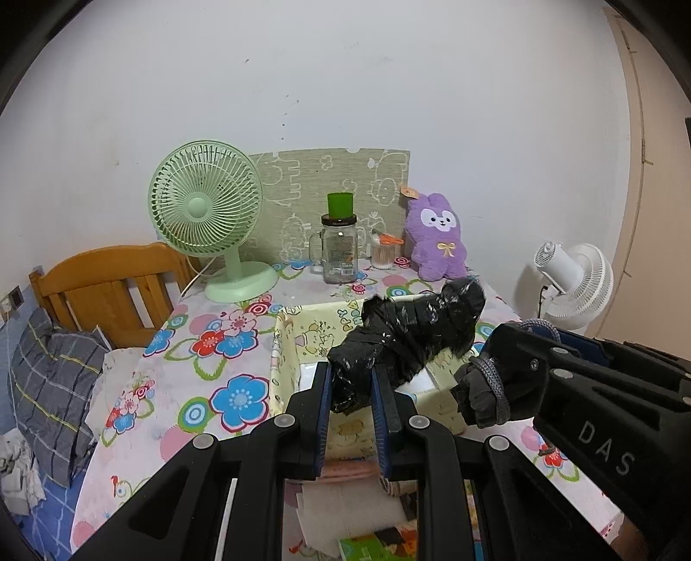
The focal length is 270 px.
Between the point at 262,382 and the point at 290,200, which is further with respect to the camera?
the point at 290,200

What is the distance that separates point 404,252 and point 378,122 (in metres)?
0.346

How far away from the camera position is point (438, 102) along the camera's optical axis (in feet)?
1.609

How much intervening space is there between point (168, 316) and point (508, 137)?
112.6 cm

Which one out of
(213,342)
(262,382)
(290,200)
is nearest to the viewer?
(262,382)

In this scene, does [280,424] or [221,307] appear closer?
[280,424]

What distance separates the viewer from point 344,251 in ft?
1.730

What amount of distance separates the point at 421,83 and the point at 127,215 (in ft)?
2.790

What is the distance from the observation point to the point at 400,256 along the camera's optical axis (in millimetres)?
693

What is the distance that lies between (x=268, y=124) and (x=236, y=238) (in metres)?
0.302

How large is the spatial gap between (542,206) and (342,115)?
0.670m

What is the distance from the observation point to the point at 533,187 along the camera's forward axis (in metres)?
0.618

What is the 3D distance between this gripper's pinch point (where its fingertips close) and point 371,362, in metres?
0.023

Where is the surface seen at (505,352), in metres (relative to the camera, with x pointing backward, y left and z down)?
(-0.118, -0.081, 0.026)

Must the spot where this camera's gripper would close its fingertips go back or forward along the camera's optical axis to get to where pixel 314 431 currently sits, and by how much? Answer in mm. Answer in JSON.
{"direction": "back", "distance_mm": 59}

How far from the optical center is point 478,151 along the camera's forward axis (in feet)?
1.842

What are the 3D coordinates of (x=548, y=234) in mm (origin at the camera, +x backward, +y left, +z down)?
(-705, -692, -233)

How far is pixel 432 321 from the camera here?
118 millimetres

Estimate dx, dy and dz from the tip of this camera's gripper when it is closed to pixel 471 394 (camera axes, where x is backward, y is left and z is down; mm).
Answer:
(-9, -74, 20)

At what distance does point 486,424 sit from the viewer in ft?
0.430

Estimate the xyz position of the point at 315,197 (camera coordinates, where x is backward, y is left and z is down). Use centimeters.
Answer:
(-60.1, 7.7, -25.0)

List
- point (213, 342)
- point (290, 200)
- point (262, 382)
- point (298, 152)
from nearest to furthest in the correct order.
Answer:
point (262, 382) → point (213, 342) → point (298, 152) → point (290, 200)

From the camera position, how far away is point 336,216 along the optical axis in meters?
0.500

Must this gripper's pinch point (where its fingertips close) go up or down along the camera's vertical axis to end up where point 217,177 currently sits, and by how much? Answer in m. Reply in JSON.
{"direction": "up", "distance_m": 0.230}

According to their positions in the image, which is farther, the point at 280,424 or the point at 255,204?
the point at 255,204

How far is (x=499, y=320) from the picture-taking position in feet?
1.445

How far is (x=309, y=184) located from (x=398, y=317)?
0.554m
